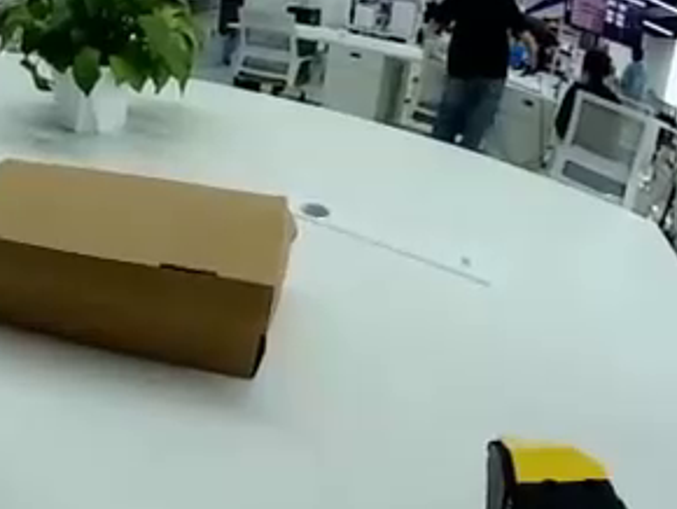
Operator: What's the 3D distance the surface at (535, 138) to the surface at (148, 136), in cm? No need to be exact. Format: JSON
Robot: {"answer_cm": 269}
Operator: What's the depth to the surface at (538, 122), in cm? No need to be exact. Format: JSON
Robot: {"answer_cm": 286}
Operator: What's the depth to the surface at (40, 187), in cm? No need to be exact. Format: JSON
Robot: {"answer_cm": 38}
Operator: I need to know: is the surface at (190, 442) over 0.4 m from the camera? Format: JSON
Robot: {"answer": false}
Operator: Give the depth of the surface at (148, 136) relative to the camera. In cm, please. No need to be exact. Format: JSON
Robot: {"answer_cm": 81}
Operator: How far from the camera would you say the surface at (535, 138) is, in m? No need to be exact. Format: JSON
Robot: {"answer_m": 2.90}
